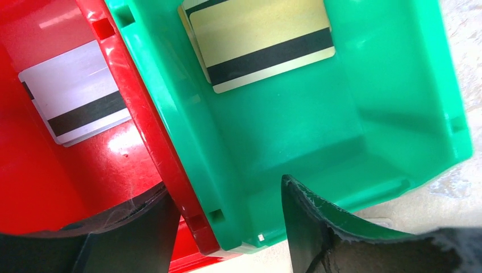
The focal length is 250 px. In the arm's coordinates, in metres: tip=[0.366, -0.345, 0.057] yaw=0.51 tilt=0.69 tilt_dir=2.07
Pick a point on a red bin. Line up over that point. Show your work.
Red bin: pixel (39, 182)
Spot straight below the gripper: (231, 180)
Offset right in the image ≈ -0.126 m
Offset up in the image ≈ -0.006 m
Image right, in the arm's axes = (cos(yaw), sin(yaw)) = (cos(0.51), sin(0.51)) = (0.873, 0.488)
Image up, in the arm's axes = (-sin(yaw), cos(yaw)) = (-0.488, 0.873)
Move = offset right · image right + offset up · image up = -0.126 · (0.873, 0.488) + (-0.006) · (-0.488, 0.873) = (-0.107, -0.067) m
New position = tip + move = (0.366, -0.345) + (-0.107, -0.067) = (0.259, -0.412) m
Distance to move = √((-0.107)² + (-0.067)²) = 0.126 m
Already lined up (within 0.02 m)? 0.126 ≥ 0.02, so no
